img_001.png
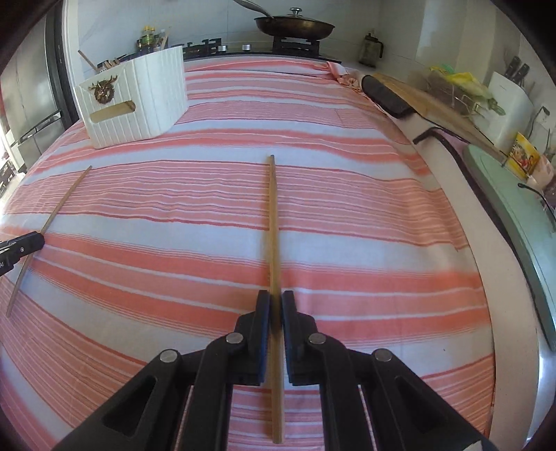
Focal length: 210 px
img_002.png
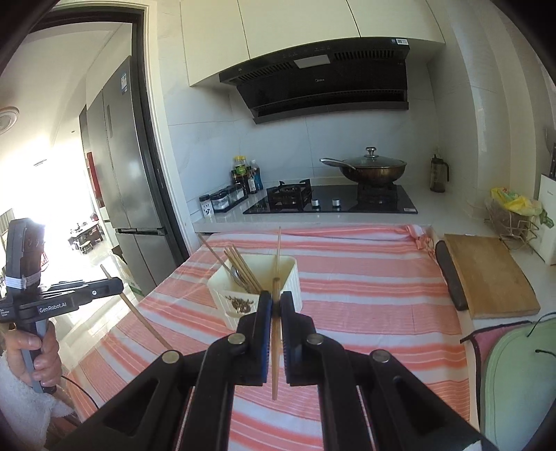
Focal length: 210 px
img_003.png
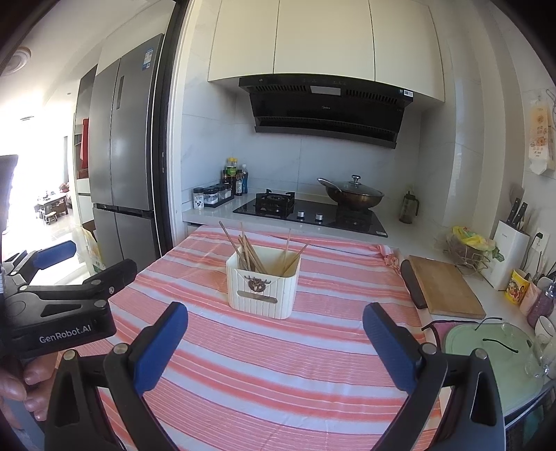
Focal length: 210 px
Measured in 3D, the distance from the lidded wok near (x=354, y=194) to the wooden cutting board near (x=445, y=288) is 59.2cm.
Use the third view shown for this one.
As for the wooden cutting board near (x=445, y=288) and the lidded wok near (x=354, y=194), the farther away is the lidded wok.
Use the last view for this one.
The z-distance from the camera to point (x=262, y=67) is 82.2cm.
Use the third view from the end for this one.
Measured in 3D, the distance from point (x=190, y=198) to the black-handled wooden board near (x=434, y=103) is 45.2cm.
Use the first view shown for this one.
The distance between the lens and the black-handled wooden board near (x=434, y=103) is 25.9cm.
